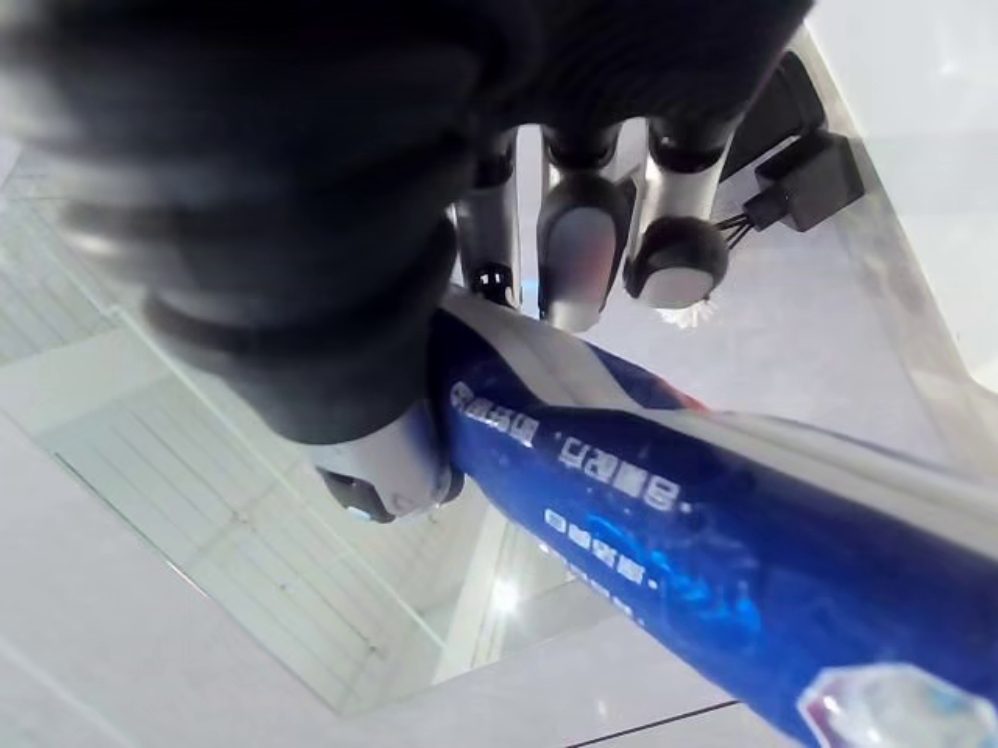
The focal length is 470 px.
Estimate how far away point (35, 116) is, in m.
0.045
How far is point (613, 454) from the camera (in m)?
0.072
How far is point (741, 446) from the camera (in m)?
0.067
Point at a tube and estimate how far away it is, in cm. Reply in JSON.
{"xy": [672, 524], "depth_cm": 6.3}
